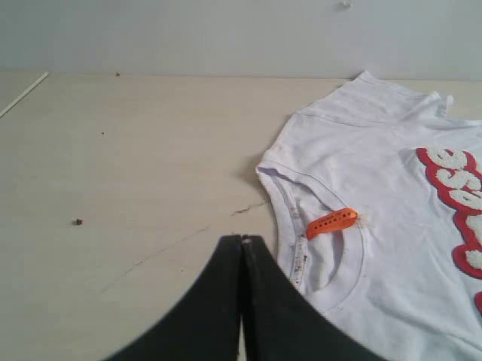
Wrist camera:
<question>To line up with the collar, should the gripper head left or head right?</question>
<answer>Right</answer>
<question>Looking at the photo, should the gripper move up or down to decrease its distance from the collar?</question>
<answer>Down</answer>
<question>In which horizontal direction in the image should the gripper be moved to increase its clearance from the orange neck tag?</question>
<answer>Left</answer>
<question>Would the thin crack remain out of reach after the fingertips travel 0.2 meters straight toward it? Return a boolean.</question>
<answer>True</answer>
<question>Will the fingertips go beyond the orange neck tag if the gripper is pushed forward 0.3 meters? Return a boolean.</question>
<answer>True</answer>
